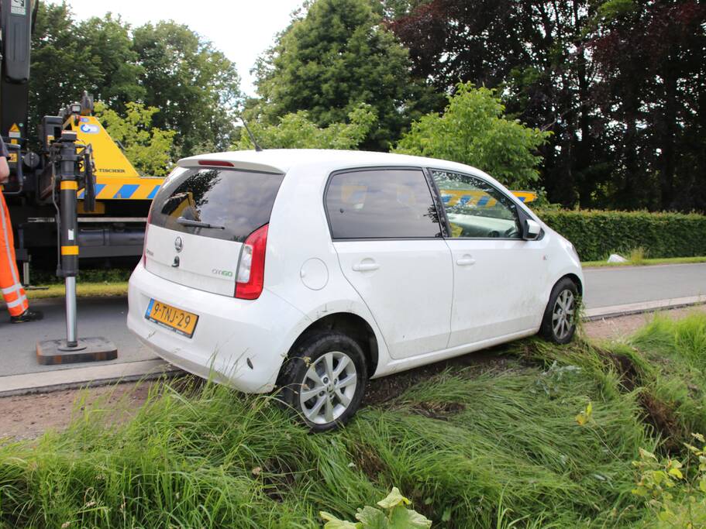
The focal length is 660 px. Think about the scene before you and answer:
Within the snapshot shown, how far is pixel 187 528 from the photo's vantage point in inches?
104

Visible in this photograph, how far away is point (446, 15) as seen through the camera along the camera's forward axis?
26.4 meters

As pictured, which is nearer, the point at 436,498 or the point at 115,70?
the point at 436,498

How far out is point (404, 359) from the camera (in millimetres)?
4250

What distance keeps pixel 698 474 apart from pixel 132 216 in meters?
5.98

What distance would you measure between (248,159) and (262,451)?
5.66 feet

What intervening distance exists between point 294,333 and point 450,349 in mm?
1471

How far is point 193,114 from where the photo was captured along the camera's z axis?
4027 centimetres

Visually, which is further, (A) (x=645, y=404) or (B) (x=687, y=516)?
(A) (x=645, y=404)

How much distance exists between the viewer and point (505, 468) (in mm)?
3701

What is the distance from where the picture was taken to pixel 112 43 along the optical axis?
1266 inches

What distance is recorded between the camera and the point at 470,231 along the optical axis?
4.82 meters

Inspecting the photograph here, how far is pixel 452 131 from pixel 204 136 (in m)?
27.9

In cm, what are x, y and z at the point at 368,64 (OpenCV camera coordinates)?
(60, -771, 2532)

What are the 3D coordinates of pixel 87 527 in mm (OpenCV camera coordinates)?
(-1061, 1049, 2608)

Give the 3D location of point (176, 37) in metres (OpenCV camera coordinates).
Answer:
(-10.83, -13.91, 40.07)

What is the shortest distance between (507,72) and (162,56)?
21.3 m

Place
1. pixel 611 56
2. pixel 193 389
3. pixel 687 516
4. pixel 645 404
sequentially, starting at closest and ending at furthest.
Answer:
pixel 687 516, pixel 193 389, pixel 645 404, pixel 611 56

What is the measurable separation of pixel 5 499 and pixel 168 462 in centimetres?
65

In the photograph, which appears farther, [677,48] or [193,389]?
[677,48]

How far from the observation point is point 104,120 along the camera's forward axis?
748 inches

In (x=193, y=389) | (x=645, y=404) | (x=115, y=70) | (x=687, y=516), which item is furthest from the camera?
(x=115, y=70)

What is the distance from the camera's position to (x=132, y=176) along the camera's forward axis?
24.4 feet
